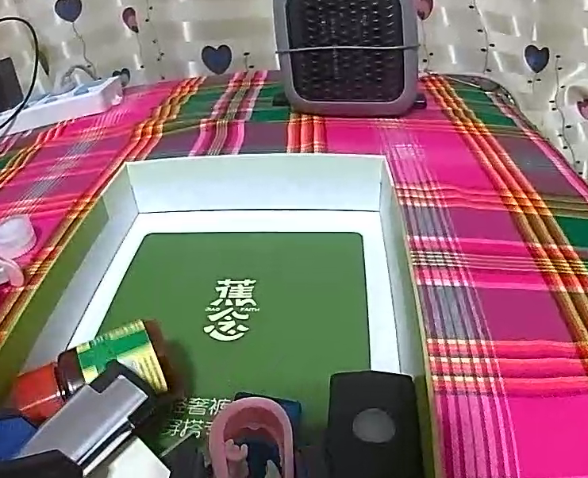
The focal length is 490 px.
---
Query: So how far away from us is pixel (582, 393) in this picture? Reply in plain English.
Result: Somewhere near 0.16 m.
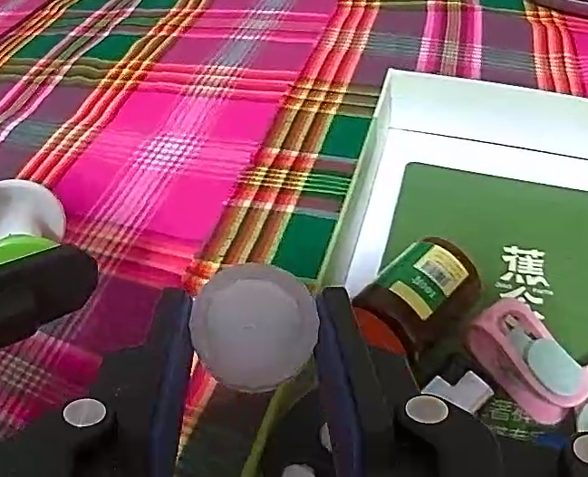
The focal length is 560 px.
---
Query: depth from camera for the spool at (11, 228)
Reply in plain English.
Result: It's roughly 0.14 m from the lens.
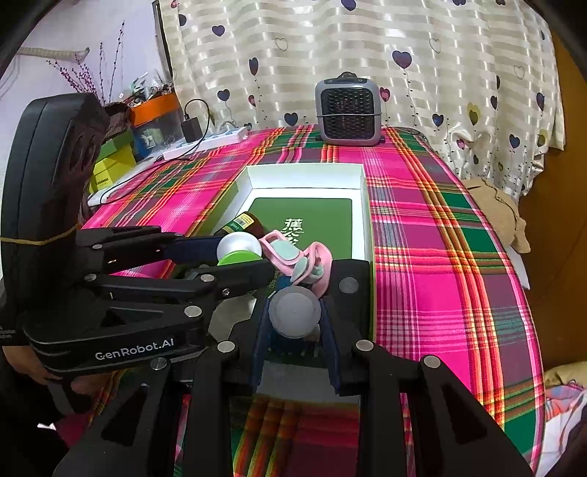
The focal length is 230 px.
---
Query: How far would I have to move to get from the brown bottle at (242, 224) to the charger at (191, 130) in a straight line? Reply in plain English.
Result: Roughly 0.50 m in a straight line.
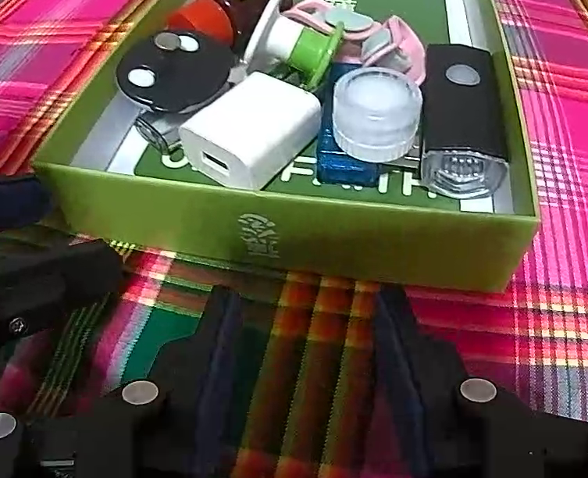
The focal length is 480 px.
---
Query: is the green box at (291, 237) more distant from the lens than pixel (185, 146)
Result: No
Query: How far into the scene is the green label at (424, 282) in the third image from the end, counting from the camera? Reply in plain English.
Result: Depth: 0.18 m.
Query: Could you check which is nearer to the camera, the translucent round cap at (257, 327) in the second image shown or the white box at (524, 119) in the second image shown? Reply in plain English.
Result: It looks like the translucent round cap is nearer.
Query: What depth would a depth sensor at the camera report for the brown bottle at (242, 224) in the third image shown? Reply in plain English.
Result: 0.19 m.
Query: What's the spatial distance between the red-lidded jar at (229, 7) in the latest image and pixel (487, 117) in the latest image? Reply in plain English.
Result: 0.12 m
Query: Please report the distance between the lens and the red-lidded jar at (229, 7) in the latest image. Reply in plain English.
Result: Approximately 0.19 m.
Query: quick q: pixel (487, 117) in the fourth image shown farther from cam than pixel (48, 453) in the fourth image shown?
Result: Yes
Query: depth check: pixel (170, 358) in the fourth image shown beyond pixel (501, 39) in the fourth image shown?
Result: No
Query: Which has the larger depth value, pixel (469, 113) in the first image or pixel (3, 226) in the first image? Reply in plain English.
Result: Pixel (469, 113) in the first image is further.
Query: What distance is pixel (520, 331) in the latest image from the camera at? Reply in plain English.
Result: Close to 0.13 m.
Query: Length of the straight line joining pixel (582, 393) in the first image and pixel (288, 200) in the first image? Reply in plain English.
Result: They're about 0.18 m apart.
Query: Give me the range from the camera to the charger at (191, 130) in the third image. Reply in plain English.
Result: Roughly 0.51 m from the viewpoint.
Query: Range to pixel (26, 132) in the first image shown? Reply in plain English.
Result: That's 0.51 m.
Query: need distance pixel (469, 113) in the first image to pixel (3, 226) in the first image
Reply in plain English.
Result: Just about 0.40 m.
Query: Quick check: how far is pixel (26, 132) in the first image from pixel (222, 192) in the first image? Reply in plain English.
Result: It comes to 0.37 m.
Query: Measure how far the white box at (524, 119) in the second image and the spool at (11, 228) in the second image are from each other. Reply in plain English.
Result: Best guess: 0.22 m.
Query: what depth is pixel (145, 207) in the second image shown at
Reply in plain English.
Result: The camera is 0.26 m from pixel (145, 207) in the second image shown.
